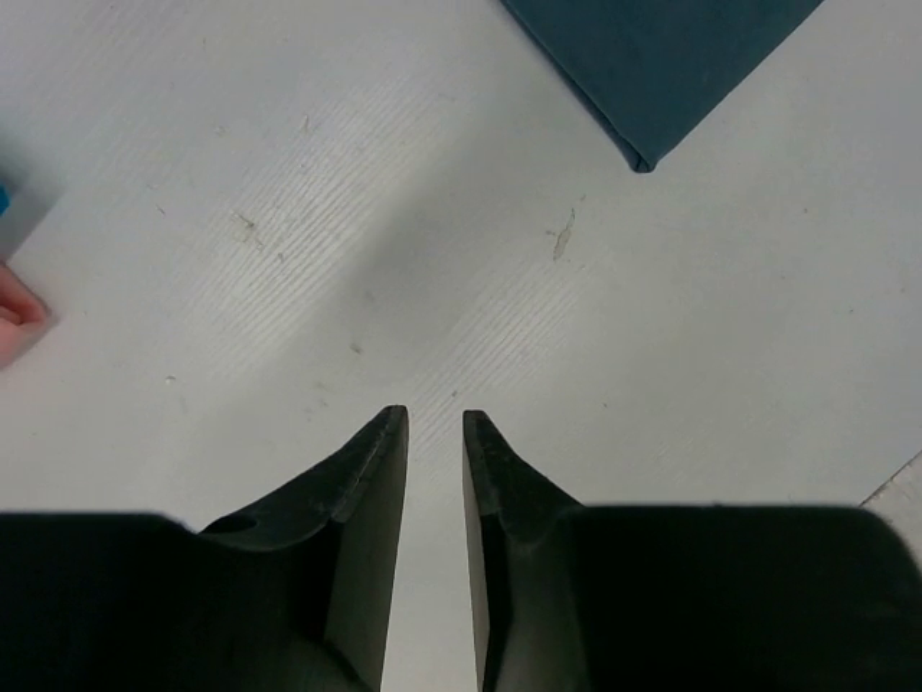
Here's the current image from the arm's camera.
<question>Work out how far the gripper fingertips are from the cloth at pixel 651,65. Tell me briefly.</question>
<answer>roughly 240 millimeters</answer>
